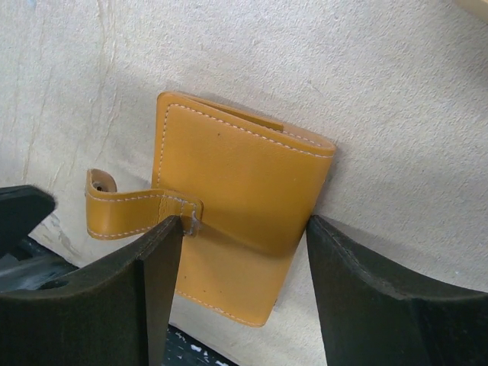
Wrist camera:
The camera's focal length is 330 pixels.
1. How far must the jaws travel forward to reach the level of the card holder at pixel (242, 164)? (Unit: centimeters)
Looks like 0.8 cm.
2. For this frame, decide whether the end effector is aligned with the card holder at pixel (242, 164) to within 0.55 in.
No.
